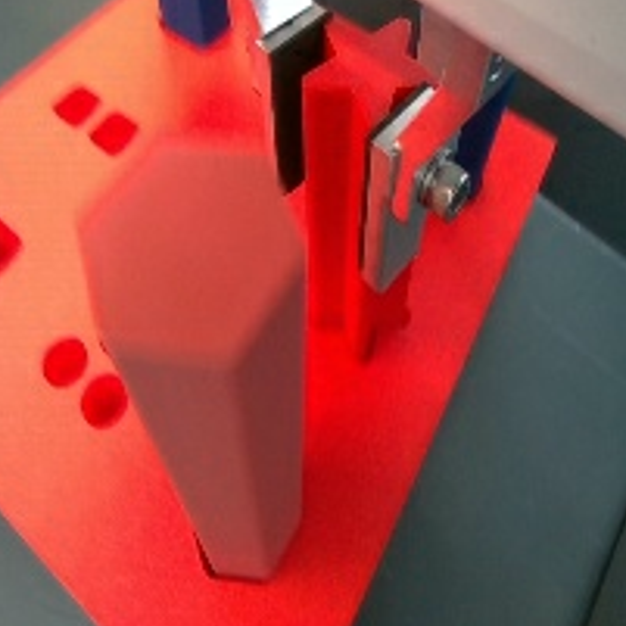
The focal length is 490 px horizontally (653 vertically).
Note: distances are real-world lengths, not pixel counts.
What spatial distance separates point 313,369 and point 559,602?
121 mm

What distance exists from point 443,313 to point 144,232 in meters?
0.14

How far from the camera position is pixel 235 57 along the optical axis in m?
0.24

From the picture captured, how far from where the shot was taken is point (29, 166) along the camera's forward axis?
211mm

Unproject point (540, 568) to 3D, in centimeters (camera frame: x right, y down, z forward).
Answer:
(9.2, 7.7, 19.5)

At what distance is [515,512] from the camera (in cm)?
20.4

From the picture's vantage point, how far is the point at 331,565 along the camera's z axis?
14.6 centimetres

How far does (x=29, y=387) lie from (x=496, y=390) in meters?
0.19

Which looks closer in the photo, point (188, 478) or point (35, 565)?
point (188, 478)

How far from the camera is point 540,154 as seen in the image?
8.79 inches

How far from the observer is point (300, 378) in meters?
0.09

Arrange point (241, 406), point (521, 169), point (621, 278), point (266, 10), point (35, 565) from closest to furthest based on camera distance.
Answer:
point (241, 406)
point (266, 10)
point (35, 565)
point (521, 169)
point (621, 278)

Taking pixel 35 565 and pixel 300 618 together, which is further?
pixel 35 565

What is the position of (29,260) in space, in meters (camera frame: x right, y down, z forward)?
(-0.111, -0.016, 0.190)

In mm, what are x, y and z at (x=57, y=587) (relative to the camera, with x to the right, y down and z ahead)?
(-98, 79, 187)

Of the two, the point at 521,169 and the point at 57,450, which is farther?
the point at 521,169

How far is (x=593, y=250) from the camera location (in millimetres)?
265

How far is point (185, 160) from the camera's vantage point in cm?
7.5

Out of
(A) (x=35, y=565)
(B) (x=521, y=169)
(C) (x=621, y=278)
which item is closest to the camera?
(A) (x=35, y=565)

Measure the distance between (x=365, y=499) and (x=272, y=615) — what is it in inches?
1.49

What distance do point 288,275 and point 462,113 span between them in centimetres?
6.8

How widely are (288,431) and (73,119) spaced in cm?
18.5

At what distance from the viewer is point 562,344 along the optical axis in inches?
9.41
